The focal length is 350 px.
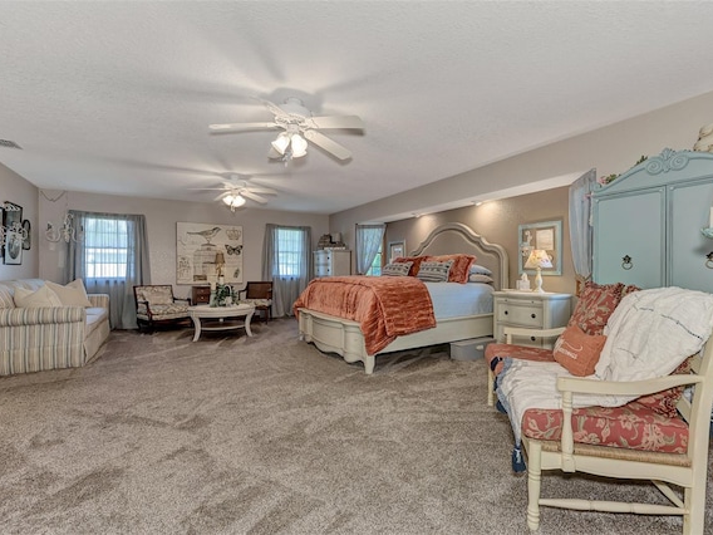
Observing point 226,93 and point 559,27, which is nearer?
point 559,27

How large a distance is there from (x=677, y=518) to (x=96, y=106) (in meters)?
4.54

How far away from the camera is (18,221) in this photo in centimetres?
513

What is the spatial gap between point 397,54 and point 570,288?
11.0 ft

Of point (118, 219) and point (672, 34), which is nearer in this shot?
point (672, 34)

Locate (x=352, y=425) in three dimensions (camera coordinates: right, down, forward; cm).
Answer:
(-3, 112, 250)

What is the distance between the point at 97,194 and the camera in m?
6.45

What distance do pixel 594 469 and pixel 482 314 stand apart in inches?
125

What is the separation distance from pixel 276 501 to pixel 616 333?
193cm

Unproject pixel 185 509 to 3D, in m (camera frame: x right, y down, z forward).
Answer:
(-0.79, 1.11, 1.66)

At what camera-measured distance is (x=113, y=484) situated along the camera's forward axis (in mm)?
1852

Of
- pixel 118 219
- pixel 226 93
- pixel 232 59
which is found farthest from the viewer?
pixel 118 219

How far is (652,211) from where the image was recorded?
2.41 meters

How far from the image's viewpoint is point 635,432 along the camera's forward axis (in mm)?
1420

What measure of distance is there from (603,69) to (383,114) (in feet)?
5.22

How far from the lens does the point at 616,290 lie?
7.29 feet

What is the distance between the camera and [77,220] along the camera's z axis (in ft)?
20.6

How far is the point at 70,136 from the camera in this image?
3.63 meters

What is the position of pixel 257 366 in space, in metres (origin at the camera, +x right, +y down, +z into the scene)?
(-1.10, 1.11, 4.00)

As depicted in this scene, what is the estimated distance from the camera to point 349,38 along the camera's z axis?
2013 millimetres

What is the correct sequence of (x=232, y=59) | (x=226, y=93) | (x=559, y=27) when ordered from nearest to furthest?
(x=559, y=27) → (x=232, y=59) → (x=226, y=93)

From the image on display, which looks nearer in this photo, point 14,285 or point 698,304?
point 698,304

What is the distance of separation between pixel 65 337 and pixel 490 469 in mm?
4367
